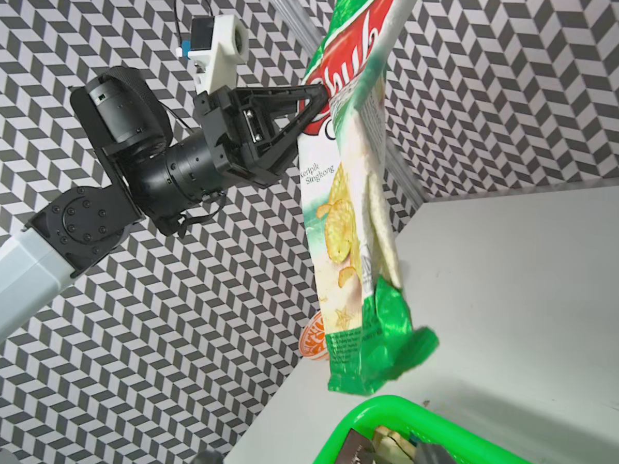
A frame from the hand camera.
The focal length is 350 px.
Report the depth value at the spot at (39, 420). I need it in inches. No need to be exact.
22 in

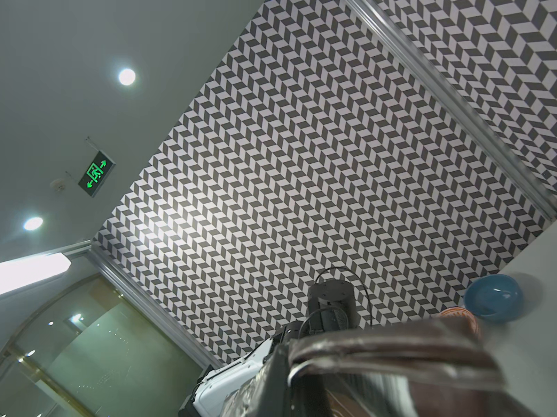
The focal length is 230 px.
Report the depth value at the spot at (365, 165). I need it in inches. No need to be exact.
25 in

